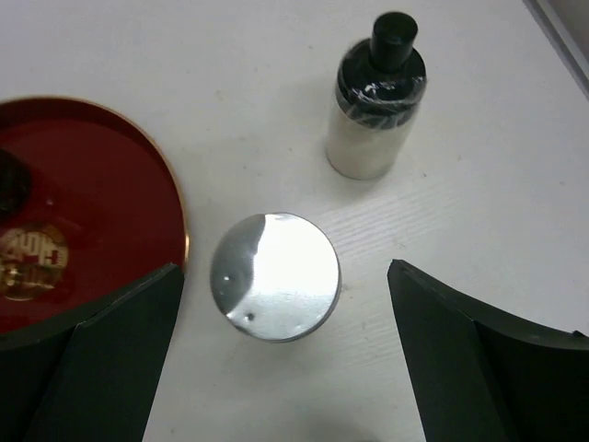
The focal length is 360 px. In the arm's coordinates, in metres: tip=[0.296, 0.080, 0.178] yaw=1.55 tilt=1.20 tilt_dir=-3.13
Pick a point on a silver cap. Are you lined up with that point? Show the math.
Silver cap: pixel (274, 271)
Going straight down, the gripper lands at: (285, 274)
Gap right in the picture ≈ -0.005 m
Gap up in the picture ≈ 0.002 m
Picture right, in the arm's axes = (cos(yaw), sin(yaw)) = (cos(1.55), sin(1.55)) = (0.021, 1.000)
Picture up, in the arm's axes = (-sin(yaw), cos(yaw)) = (-1.000, 0.021)
Move = gap right · picture right + gap up · picture up = -0.005 · (0.021, 1.000) + 0.002 · (-1.000, 0.021) = (-0.002, -0.005) m
Goal = tip + move = (0.296, 0.080) + (-0.002, -0.005) = (0.294, 0.075) m
Length of the move = √((-0.002)² + (-0.005)²) = 0.005 m
Lined up (within 0.02 m)? 0.005 < 0.02, so yes
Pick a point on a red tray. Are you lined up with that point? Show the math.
Red tray: pixel (101, 221)
Going straight down, the gripper lands at: (285, 274)
Gap right in the picture ≈ -0.182 m
Gap up in the picture ≈ 0.077 m
Picture right, in the arm's axes = (cos(yaw), sin(yaw)) = (cos(1.55), sin(1.55)) = (0.021, 1.000)
Picture up, in the arm's axes = (-sin(yaw), cos(yaw)) = (-1.000, 0.021)
Move = gap right · picture right + gap up · picture up = -0.182 · (0.021, 1.000) + 0.077 · (-1.000, 0.021) = (-0.081, -0.180) m
Goal = tip + move = (0.296, 0.080) + (-0.081, -0.180) = (0.215, -0.100) m
Length of the move = √((-0.081)² + (-0.180)²) = 0.197 m
Lined up (within 0.02 m)? 0.197 ≥ 0.02, so no
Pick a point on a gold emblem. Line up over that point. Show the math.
Gold emblem: pixel (33, 250)
Going straight down, the gripper lands at: (285, 274)
Gap right in the picture ≈ -0.239 m
Gap up in the picture ≈ 0.051 m
Picture right, in the arm's axes = (cos(yaw), sin(yaw)) = (cos(1.55), sin(1.55)) = (0.021, 1.000)
Picture up, in the arm's axes = (-sin(yaw), cos(yaw)) = (-1.000, 0.021)
Move = gap right · picture right + gap up · picture up = -0.239 · (0.021, 1.000) + 0.051 · (-1.000, 0.021) = (-0.056, -0.238) m
Goal = tip + move = (0.296, 0.080) + (-0.056, -0.238) = (0.240, -0.158) m
Length of the move = √((-0.056)² + (-0.238)²) = 0.244 m
Already lined up (within 0.02 m)? 0.244 ≥ 0.02, so no
